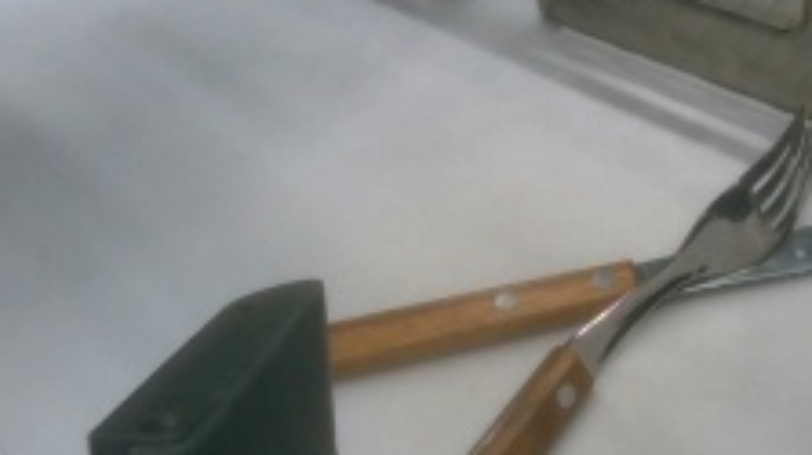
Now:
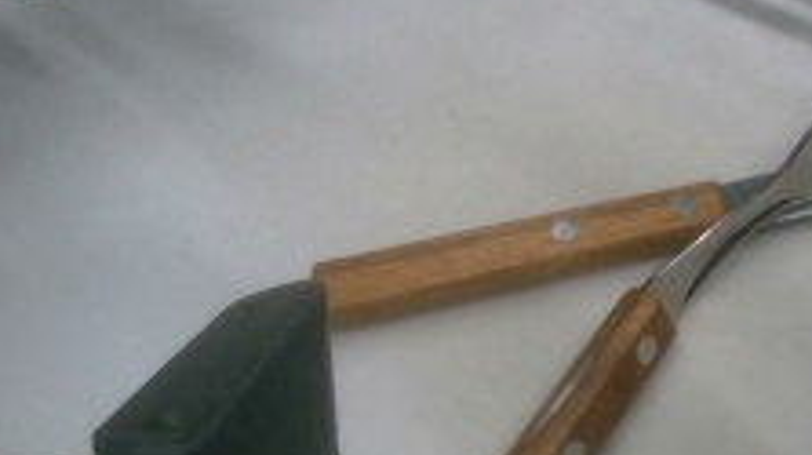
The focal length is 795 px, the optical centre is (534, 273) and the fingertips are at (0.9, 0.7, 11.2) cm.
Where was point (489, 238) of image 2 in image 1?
[444, 308]
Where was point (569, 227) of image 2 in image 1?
[509, 298]
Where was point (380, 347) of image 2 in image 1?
[351, 399]
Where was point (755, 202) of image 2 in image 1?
[659, 276]
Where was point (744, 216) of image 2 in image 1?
[650, 288]
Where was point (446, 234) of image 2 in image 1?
[408, 305]
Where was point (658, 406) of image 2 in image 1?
[578, 444]
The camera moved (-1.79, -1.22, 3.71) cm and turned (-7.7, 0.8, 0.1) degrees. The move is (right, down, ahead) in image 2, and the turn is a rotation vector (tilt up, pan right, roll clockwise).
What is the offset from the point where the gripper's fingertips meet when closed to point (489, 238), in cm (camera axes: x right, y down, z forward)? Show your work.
Match in image 1: (444, 308)
Lens distortion: small
Without the rotation = (444, 308) rotated by (7.7, -0.8, -0.1) degrees = (432, 201)
Parallax in x = 432 − 489 = -57 px
Pixels from centre = 432 − 534 = -102 px
Depth = (focal length × move right − pixels from centre × move ahead) ÷ parallax = (795 × (-1.79) − (-102) × 3.71) ÷ (-57) = (-1423.05 − (-378.42)) ÷ (-57) = -1044.63 ÷ (-57) = 18.3 cm
Right of the camera = (x − centre x) × depth ÷ focal length = (489 − 534) × 18.3 ÷ 795 = -1.0 cm
Down from the camera = (y − centre y) × depth ÷ focal length = (238 − 273) × 18.3 ÷ 795 = -0.8 cm
From the fingertips = (right, down, depth) − fingertips = (-1.0, -0.8, 18.3) − (0.9, 0.7, 11.2) = (-1.9, -1.5, 7.1) cm
Would the fingertips close on that exact spot? no
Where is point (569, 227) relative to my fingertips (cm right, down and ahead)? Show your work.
Match in image 1: (509, 298)
Lens distortion: small
Without the rotation = (509, 298) rotated by (7.7, -0.8, -0.1) degrees = (498, 191)
Parallax in x = 498 − 569 = -71 px
Pixels from centre = 498 − 534 = -36 px
Depth = (focal length × move right − pixels from centre × move ahead) ÷ parallax = (795 × (-1.79) − (-36) × 3.71) ÷ (-71) = (-1423.05 − (-133.56)) ÷ (-71) = -1289.49 ÷ (-71) = 18.2 cm
Right of the camera = (x − centre x) × depth ÷ focal length = (569 − 534) × 18.2 ÷ 795 = 0.8 cm
Down from the camera = (y − centre y) × depth ÷ focal length = (227 − 273) × 18.2 ÷ 795 = -1.1 cm
From the fingertips = (right, down, depth) − fingertips = (0.8, -1.1, 18.2) − (0.9, 0.7, 11.2) = (-0.1, -1.8, 7.0) cm
Would the fingertips close on that exact spot? no
